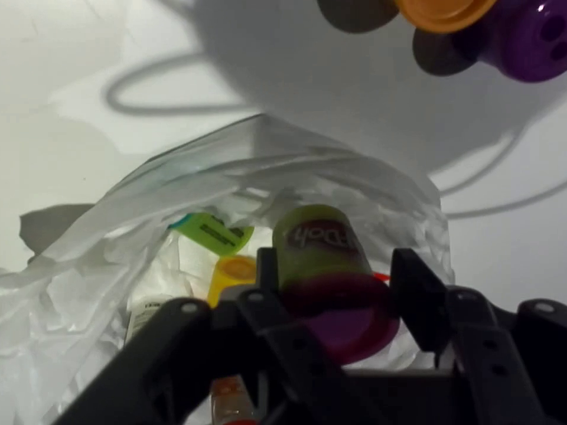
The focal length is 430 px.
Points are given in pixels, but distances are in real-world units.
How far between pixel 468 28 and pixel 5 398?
1.549ft

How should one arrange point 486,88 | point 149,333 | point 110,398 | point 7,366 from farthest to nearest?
1. point 486,88
2. point 7,366
3. point 149,333
4. point 110,398

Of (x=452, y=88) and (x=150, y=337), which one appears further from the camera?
(x=452, y=88)

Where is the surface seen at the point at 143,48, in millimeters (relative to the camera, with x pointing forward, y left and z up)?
(240, 79, 92)

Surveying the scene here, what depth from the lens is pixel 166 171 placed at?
0.25 metres

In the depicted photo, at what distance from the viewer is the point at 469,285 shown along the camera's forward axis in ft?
1.30

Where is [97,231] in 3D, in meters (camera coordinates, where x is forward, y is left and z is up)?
(0.223, 0.098, -0.010)

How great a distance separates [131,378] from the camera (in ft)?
0.29

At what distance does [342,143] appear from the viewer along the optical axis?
29.3 cm

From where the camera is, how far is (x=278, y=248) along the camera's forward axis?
19.5 centimetres

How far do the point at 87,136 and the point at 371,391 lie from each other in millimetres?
237

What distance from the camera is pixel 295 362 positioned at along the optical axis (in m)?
0.09

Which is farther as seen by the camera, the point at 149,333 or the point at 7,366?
the point at 7,366

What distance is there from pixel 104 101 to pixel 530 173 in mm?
303

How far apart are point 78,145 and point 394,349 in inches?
10.86

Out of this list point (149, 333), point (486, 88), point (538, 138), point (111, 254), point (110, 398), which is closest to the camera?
point (110, 398)

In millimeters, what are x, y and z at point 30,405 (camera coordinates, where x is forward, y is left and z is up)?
(263, 159, -122)

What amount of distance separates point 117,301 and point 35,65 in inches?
5.52

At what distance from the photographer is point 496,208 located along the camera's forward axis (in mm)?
348

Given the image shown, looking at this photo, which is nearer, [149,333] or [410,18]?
[149,333]

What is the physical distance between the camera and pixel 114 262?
224 millimetres

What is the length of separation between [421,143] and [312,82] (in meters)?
0.09

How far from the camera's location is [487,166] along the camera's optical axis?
324 millimetres
